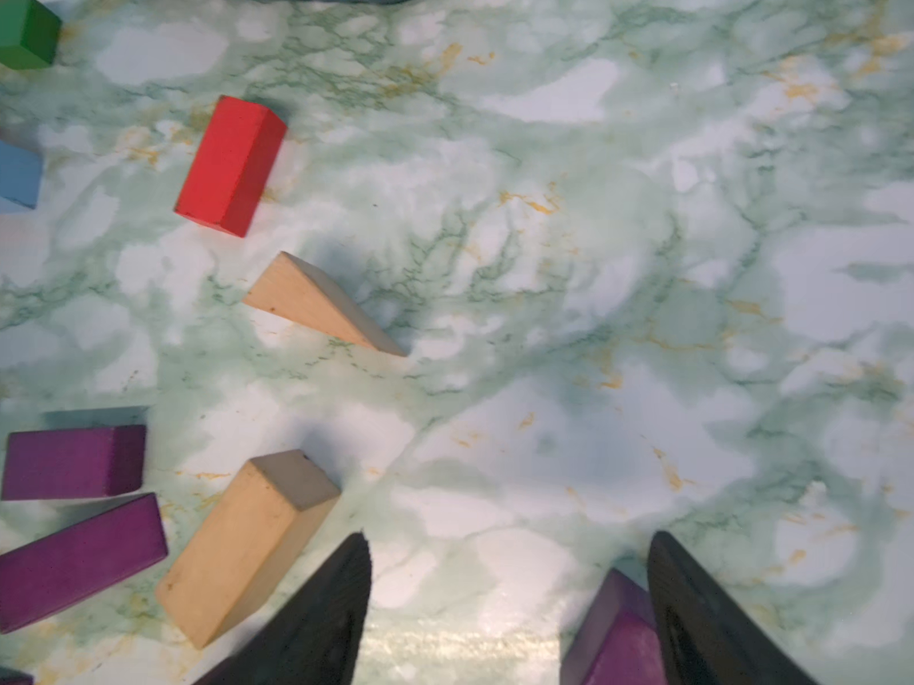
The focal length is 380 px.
wrist image vertical delta from the tool axis to the purple brick at (63, 568) (inches; count down as positive) ... 2.7
TCP centering move for the purple bar at (612, 656) (inches; count right and down as positive) ... (1.4, 2.0)
TCP to the tan block at (280, 496) along tool axis (inches) ... 1.5
remaining stroke from fingertips to the purple brick at (63, 568) (inches) ... 1.6
the tan block at (280, 496) left/right of gripper ... left
